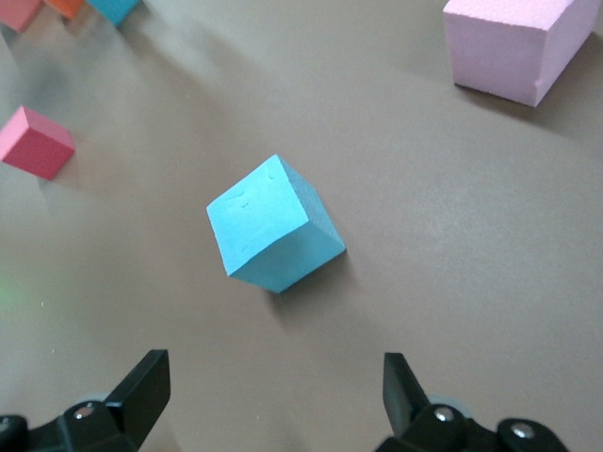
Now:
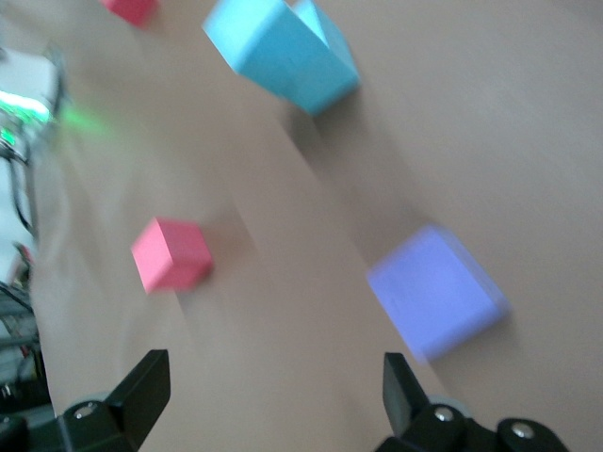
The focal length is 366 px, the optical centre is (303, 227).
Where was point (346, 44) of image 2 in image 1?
[327, 206]
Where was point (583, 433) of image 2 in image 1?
out of view
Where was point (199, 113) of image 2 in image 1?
[126, 291]
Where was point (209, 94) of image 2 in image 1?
[141, 265]
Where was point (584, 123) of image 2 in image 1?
out of view
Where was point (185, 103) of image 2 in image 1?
[107, 276]
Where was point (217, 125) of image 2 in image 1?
[152, 309]
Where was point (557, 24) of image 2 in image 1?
out of view
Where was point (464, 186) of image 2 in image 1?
[564, 423]
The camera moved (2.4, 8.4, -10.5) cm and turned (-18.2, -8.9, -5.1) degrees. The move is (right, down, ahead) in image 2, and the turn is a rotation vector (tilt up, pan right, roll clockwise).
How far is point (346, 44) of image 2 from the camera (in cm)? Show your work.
Same point in image 1: (327, 206)
Lens distortion: small
Without the rotation = (327, 206) rotated by (18.2, 8.9, 5.1) degrees = (397, 86)
Parallax in x = 397 − 346 = 51 px
Pixels from centre = 397 − 303 = 94 px
Depth = (focal length × move right − pixels from centre × move ahead) ÷ parallax = (366 × 2.4 − 94 × (-10.5)) ÷ 51 = (878.4 − (-987)) ÷ 51 = 1865.4 ÷ 51 = 36.6 cm
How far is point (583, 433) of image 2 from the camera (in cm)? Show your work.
Same point in image 1: out of view, so can't triangulate
Depth by eye ≈ 23.1 cm
